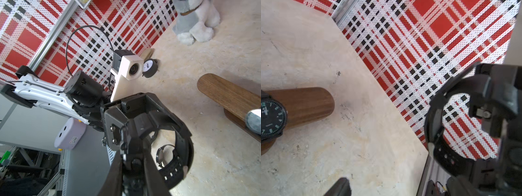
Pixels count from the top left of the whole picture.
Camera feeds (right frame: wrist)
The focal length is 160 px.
(1) Let me know the depth of the watch at pixel <265, 118>. Round it.
Solution: 7 inches
(2) Is the watch at pixel <265, 118> located on the left relative to the gripper in this image? (yes/no)
Solution: yes
